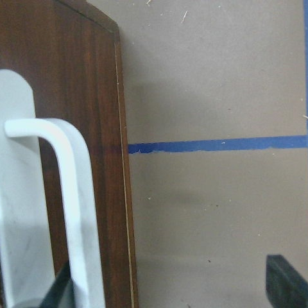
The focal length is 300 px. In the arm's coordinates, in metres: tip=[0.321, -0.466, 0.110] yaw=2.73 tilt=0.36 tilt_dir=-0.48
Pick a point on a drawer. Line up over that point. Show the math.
Drawer: at (72, 63)
Going straight down, the gripper lands at: (209, 210)
Offset right in the picture ~ -0.078 m
Offset up in the picture ~ 0.118 m
Picture right, in the arm's axes = (cos(yaw), sin(yaw)) = (cos(2.73), sin(2.73)) = (-0.916, 0.400)
Picture up, in the arm's axes = (-sin(yaw), cos(yaw)) = (-0.400, -0.916)
Move = offset right * picture right + offset up * picture up = -0.078 * (-0.916, 0.400) + 0.118 * (-0.400, -0.916) = (0.024, -0.139) m
Goal = tip + move = (0.321, -0.466) + (0.024, -0.139) = (0.345, -0.605) m
Distance to move = sqrt(0.024**2 + (-0.139)**2) = 0.141 m
Lined up before moving (within 0.02 m)? 0.141 >= 0.02, so no
